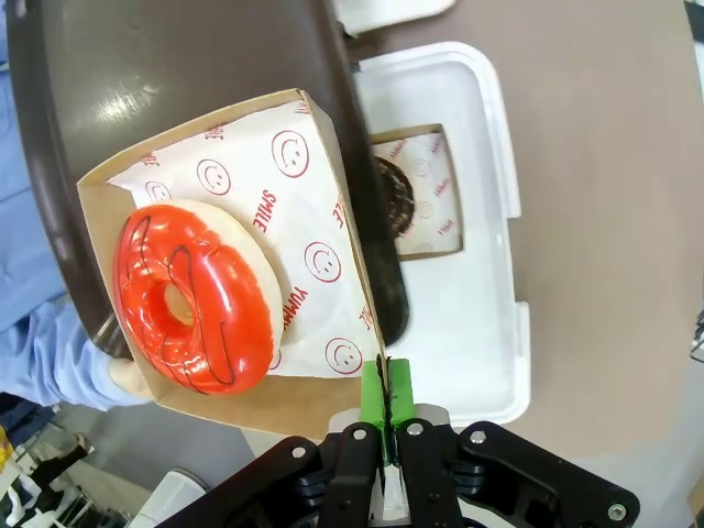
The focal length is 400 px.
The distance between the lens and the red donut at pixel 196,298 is 14.0 cm.
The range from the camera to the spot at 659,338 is 40.2 cm.
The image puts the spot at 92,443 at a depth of 292.7 cm.
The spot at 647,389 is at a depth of 43.4 cm.
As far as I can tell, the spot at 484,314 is 44.7 cm from the camera.
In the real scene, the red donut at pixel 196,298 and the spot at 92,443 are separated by 399.3 cm, point to point.
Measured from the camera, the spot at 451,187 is 39.2 cm away.
